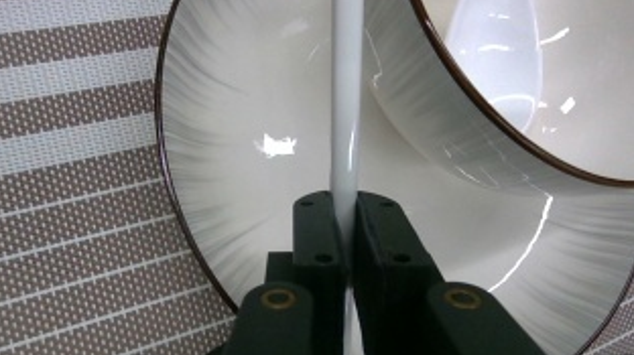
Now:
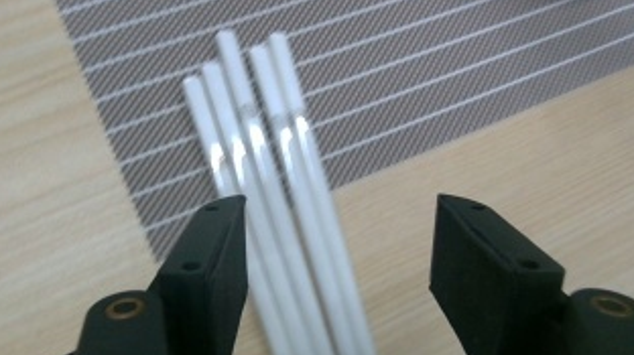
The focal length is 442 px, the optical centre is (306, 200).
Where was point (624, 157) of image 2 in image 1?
out of view
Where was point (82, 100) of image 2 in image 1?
out of view
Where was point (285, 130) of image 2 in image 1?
out of view
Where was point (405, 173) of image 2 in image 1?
out of view
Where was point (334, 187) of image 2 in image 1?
out of view
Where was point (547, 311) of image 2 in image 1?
on the gripper
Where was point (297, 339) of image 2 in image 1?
out of view
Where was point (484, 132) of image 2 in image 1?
out of view
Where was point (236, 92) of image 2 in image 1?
out of view
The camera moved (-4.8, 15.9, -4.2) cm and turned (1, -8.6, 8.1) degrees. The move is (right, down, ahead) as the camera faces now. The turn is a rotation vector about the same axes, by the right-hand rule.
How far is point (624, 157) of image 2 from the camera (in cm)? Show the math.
In image 1: out of view, so can't triangulate
Estimated depth: about 18.1 cm
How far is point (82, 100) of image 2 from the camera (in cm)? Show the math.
In image 1: out of view, so can't triangulate
Estimated depth: about 15.9 cm
